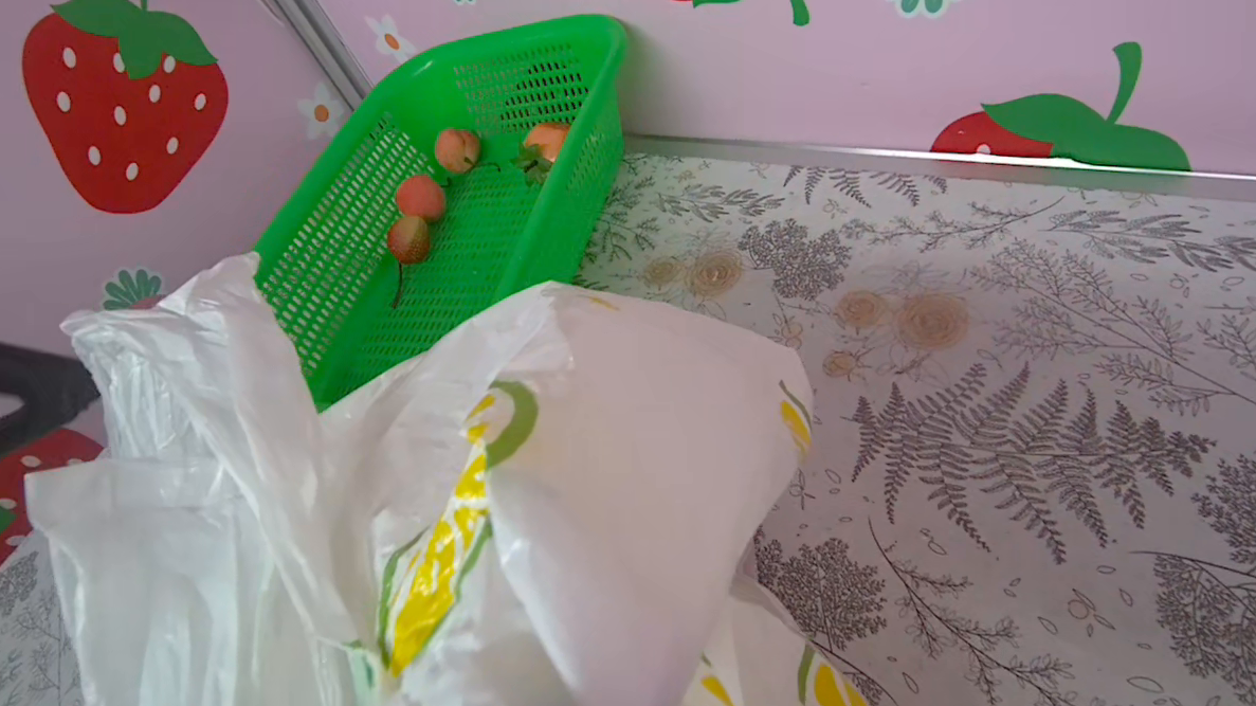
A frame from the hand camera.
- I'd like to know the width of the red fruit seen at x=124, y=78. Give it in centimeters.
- Roughly 16.4 cm.
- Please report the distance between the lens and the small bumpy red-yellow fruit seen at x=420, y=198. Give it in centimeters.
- Roughly 63.9 cm.
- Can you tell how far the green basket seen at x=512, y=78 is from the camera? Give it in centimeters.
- Roughly 65.4 cm.
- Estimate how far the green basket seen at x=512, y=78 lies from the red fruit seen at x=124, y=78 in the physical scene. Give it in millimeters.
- Roughly 368 mm.
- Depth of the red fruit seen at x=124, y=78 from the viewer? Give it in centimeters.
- Roughly 66.8 cm.
